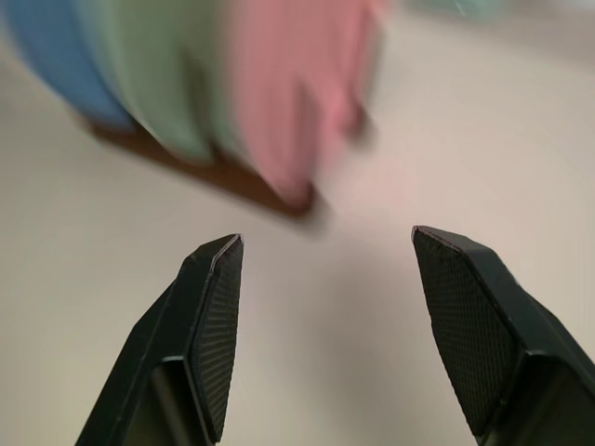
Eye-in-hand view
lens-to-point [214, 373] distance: 0.069m
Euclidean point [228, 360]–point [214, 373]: 0.009m
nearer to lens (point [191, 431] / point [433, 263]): Point [191, 431]
